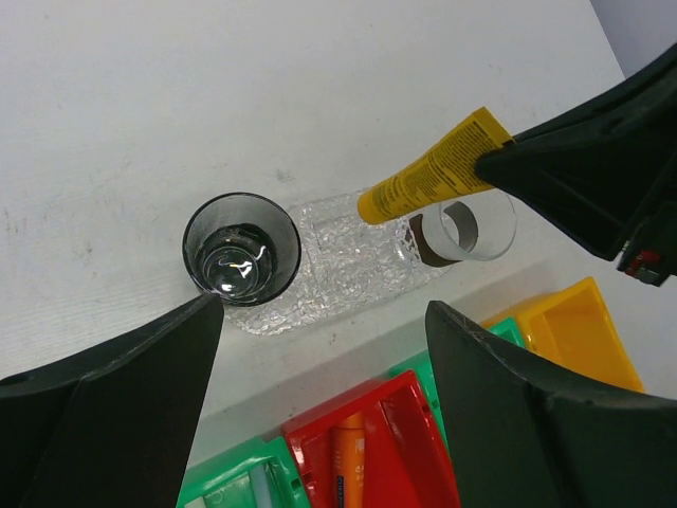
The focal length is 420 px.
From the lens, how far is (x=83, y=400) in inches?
2.77

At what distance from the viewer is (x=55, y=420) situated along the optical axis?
6.4cm

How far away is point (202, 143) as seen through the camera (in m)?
0.41

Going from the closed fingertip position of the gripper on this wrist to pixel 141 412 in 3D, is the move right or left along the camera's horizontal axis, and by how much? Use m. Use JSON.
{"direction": "left", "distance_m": 0.038}

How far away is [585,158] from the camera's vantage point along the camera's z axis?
0.17 m

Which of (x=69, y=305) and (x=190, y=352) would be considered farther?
(x=69, y=305)

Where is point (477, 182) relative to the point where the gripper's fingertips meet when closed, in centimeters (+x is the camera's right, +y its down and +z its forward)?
(8.4, -5.9, 8.1)

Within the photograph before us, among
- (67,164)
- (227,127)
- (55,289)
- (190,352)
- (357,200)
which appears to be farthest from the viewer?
(357,200)

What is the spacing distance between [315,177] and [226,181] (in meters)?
0.09

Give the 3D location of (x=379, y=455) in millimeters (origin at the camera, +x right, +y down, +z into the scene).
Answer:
(42, 192, 405)

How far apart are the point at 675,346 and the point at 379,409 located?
47.0cm

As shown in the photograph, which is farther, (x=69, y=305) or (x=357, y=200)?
(x=357, y=200)

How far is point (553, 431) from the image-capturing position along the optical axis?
0.06 m

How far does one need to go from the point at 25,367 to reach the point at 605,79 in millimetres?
843

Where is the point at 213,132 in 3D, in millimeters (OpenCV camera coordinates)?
(-125, -127, 420)

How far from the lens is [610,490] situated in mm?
53

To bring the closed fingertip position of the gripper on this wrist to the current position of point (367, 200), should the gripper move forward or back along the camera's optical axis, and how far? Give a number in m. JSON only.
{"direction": "forward", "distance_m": 0.163}

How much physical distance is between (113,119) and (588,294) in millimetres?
516

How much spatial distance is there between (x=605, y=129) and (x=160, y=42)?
1.391ft

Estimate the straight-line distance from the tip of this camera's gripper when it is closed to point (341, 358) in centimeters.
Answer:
27.8

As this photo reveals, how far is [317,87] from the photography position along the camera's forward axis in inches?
18.60

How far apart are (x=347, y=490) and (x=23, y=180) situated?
38.6 centimetres

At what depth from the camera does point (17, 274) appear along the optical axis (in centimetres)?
33.7

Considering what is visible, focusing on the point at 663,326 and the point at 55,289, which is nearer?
the point at 55,289

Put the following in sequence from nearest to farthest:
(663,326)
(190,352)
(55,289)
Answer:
(190,352)
(55,289)
(663,326)

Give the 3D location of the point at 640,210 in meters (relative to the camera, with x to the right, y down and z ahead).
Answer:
(0.117, -0.019, 0.158)

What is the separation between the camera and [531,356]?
93 millimetres
